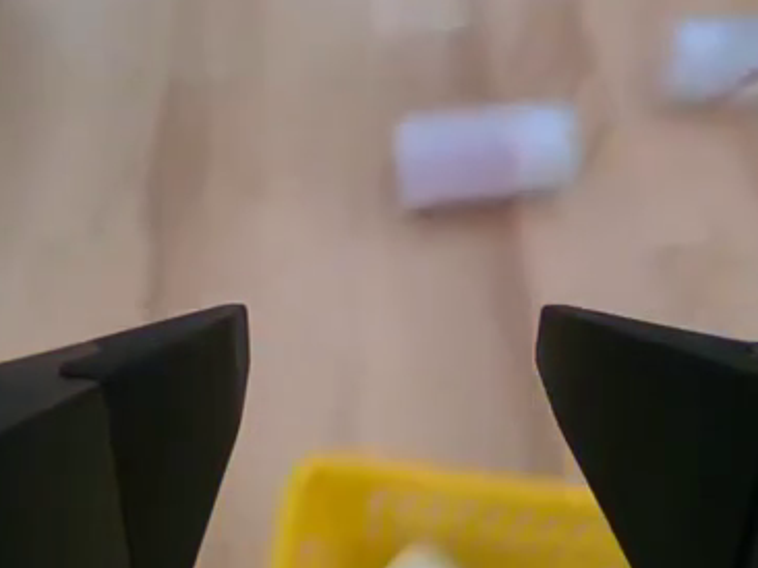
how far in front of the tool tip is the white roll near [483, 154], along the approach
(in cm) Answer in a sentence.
Only counting the approach direction, the white roll near [483, 154] is forward of the fingertip plane by 13 centimeters.
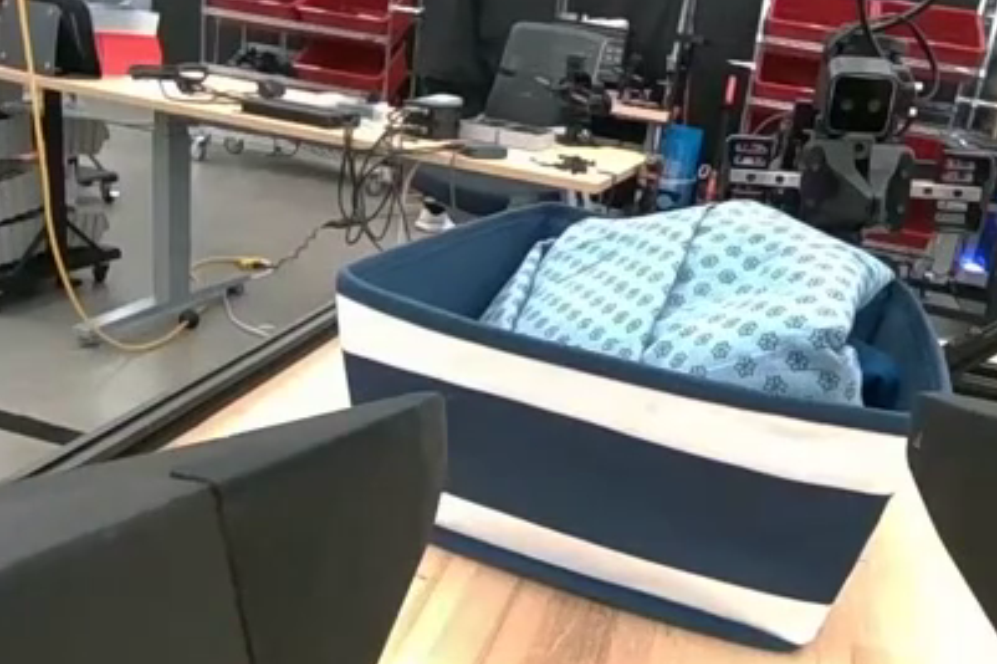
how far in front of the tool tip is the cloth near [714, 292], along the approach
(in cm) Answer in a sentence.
Only counting the approach direction, the cloth near [714, 292] is forward of the fingertip plane by 30 centimeters.
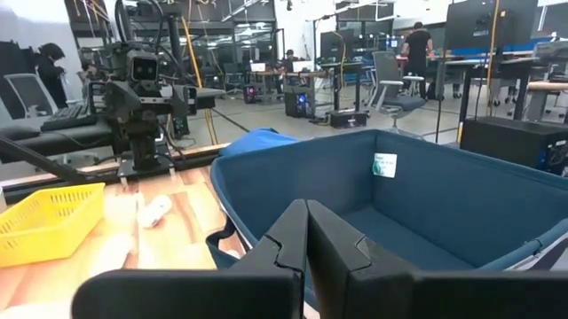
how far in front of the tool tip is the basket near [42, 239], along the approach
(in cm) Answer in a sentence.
Only counting the approach direction, the basket near [42, 239] is forward of the fingertip plane by 22 centimeters.
